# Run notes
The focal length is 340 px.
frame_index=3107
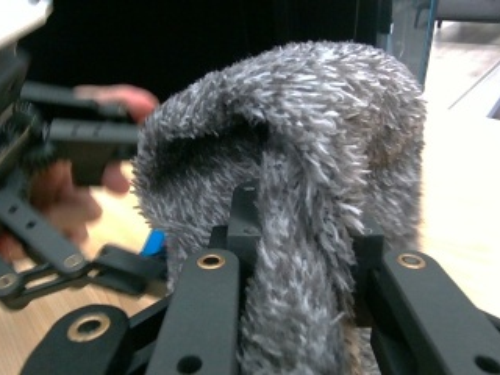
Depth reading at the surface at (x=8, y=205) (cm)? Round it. 14 cm
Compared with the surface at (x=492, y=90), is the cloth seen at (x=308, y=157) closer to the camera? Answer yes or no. yes
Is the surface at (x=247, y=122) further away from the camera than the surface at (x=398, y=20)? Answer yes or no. no
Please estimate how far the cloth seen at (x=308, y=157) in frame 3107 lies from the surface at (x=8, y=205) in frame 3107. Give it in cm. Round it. 13 cm
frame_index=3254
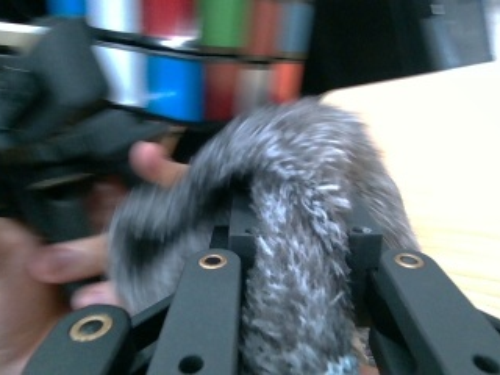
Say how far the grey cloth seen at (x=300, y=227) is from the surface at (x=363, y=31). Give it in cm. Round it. 141 cm
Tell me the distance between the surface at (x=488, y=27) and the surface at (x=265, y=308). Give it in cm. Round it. 202 cm
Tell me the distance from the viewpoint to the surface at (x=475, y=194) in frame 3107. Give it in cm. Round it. 32 cm
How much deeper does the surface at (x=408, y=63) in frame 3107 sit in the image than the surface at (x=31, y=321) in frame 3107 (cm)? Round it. 143 cm
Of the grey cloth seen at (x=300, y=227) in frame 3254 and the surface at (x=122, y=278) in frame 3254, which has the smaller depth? the grey cloth seen at (x=300, y=227) in frame 3254
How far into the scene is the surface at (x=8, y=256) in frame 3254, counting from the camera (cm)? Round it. 15 cm
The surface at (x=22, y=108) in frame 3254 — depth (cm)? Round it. 10 cm
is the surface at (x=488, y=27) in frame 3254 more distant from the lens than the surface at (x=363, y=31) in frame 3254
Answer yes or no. yes
